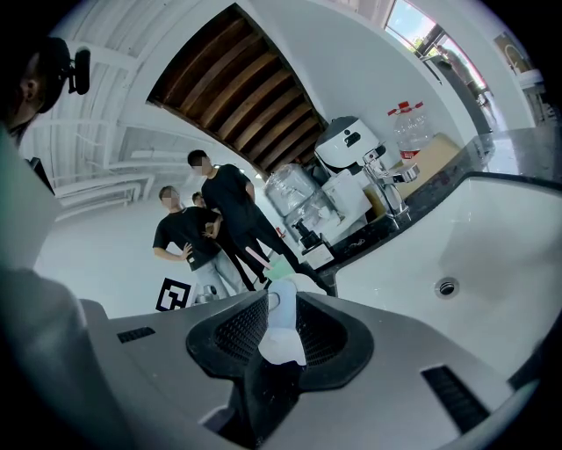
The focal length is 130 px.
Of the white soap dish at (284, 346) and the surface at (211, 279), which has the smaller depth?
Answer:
white soap dish at (284, 346)
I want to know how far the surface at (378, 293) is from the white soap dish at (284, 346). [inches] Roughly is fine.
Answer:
6
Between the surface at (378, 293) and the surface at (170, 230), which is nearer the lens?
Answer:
surface at (378, 293)
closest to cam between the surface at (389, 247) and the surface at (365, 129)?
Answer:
surface at (389, 247)
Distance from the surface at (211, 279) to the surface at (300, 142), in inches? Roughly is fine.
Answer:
90
